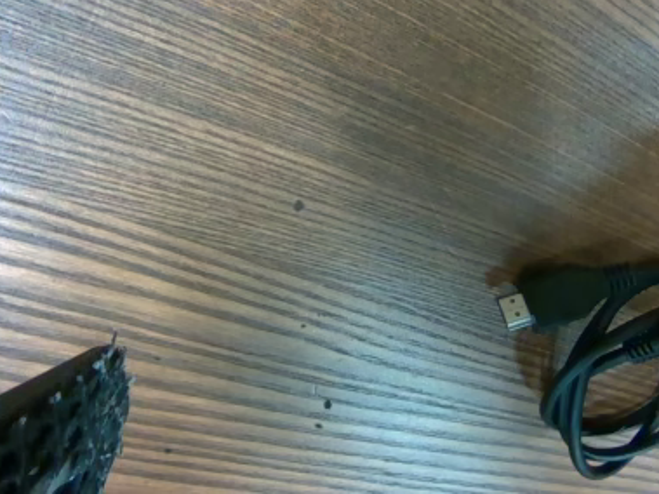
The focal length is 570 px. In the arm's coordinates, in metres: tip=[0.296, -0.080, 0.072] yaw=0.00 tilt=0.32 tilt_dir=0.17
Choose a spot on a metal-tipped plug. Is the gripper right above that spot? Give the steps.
Metal-tipped plug: at (515, 308)
Where the gripper would land: (309, 186)
Error right in the image ≈ 0.074 m
Error up in the image ≈ -0.058 m
Image right, in the arm's axes = (cos(yaw), sin(yaw)) = (cos(0.00), sin(0.00)) = (1.000, 0.000)
Image up, in the arm's axes = (-sin(yaw), cos(yaw)) = (0.000, 1.000)
Move = error right · image right + error up · image up = 0.074 · (1.000, 0.000) + (-0.058) · (0.000, 1.000) = (0.074, -0.058) m
Goal = tip + move = (0.296, -0.080) + (0.074, -0.058) = (0.370, -0.138) m
Length of the move = √(0.074² + (-0.058)²) = 0.094 m
Lined up (within 0.02 m)? 0.094 ≥ 0.02, so no
